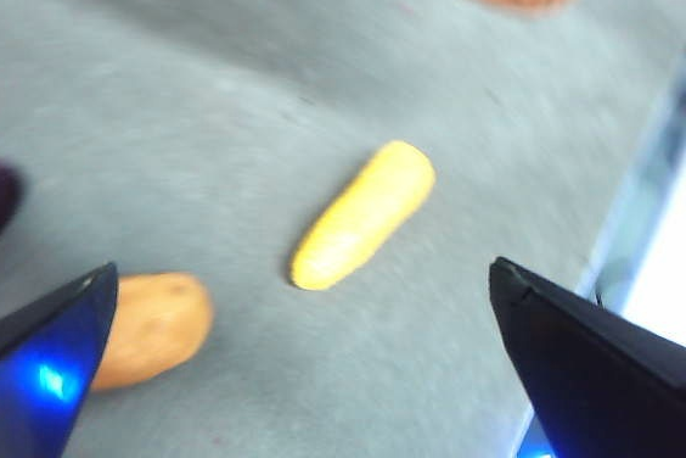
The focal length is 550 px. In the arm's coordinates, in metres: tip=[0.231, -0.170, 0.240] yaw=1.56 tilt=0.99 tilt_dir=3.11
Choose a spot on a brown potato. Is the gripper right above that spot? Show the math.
Brown potato: pixel (163, 318)
Spot straight below the gripper: (295, 451)
Offset right in the picture ≈ -0.074 m
Offset up in the picture ≈ 0.057 m
Picture right, in the arm's axes = (cos(yaw), sin(yaw)) = (cos(1.56), sin(1.56)) = (0.011, 1.000)
Picture up, in the arm's axes = (-sin(yaw), cos(yaw)) = (-1.000, 0.011)
Move = offset right × picture right + offset up × picture up = -0.074 × (0.011, 1.000) + 0.057 × (-1.000, 0.011) = (-0.058, -0.073) m
Goal = tip + move = (0.231, -0.170) + (-0.058, -0.073) = (0.173, -0.243) m
Distance to move = √((-0.058)² + (-0.073)²) = 0.093 m
Lined up (within 0.02 m)? 0.093 ≥ 0.02, so no
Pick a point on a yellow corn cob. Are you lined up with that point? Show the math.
Yellow corn cob: pixel (389, 189)
Spot straight below the gripper: (295, 451)
Offset right in the picture ≈ 0.064 m
Offset up in the picture ≈ 0.157 m
Picture right, in the arm's axes = (cos(yaw), sin(yaw)) = (cos(1.56), sin(1.56)) = (0.011, 1.000)
Picture up, in the arm's axes = (-sin(yaw), cos(yaw)) = (-1.000, 0.011)
Move = offset right × picture right + offset up × picture up = 0.064 × (0.011, 1.000) + 0.157 × (-1.000, 0.011) = (-0.156, 0.066) m
Goal = tip + move = (0.231, -0.170) + (-0.156, 0.066) = (0.075, -0.104) m
Distance to move = √((-0.156)² + 0.066²) = 0.169 m
Lined up (within 0.02 m)? 0.169 ≥ 0.02, so no
